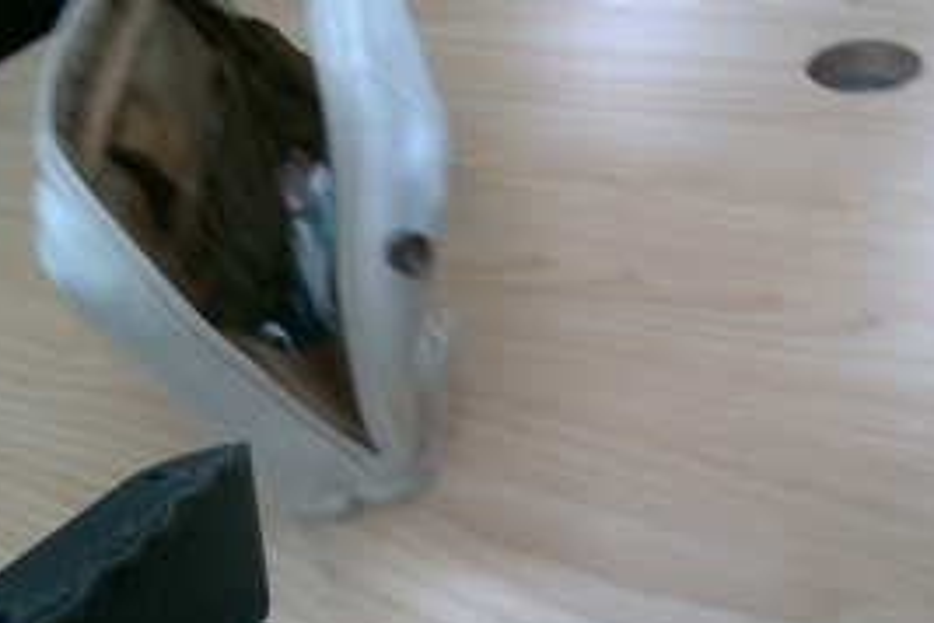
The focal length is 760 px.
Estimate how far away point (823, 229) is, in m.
0.27
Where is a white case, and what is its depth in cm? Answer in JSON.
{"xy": [330, 470], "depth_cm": 20.8}
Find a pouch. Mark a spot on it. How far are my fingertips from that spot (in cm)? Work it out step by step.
Where the fingertips would meet: at (632, 463), depth ≈ 11.2 cm
Pouch: at (243, 187), depth ≈ 26.6 cm
Ahead = object depth - fingertip depth = 26.6 - 11.2 = 15.4 cm
Right of the fingertips ≈ -12.4 cm
Down from the fingertips ≈ -8.8 cm
Straight-line distance = √(ahead² + right² + down²) = √(15.4² + (-12.4)² + (-8.8)²) = 21.6 cm
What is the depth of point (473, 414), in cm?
24.1
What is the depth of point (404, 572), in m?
0.21
